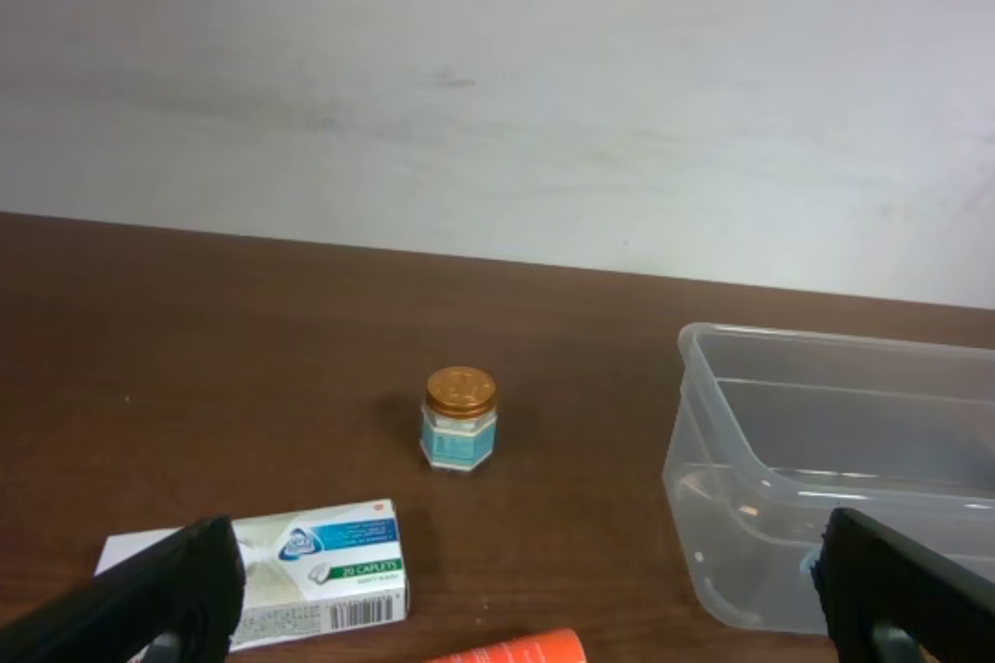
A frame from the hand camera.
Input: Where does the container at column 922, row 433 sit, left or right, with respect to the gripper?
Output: right
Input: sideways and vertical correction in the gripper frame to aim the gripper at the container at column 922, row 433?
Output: right 24.0cm, down 14.7cm
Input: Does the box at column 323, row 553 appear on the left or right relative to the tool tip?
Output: left
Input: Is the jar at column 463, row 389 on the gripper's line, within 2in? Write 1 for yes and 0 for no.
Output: 0
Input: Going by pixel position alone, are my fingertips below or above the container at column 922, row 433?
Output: below
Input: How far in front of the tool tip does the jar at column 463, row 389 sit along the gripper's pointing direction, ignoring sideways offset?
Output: 21.9cm
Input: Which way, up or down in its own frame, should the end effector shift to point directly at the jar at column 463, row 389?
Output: down
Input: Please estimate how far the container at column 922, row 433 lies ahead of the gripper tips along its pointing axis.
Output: 23.4cm
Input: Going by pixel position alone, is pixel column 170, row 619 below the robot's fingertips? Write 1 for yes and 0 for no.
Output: 1
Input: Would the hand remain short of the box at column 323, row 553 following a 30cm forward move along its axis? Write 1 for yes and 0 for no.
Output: 0
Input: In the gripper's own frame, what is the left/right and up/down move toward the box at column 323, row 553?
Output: left 9.3cm, down 12.9cm
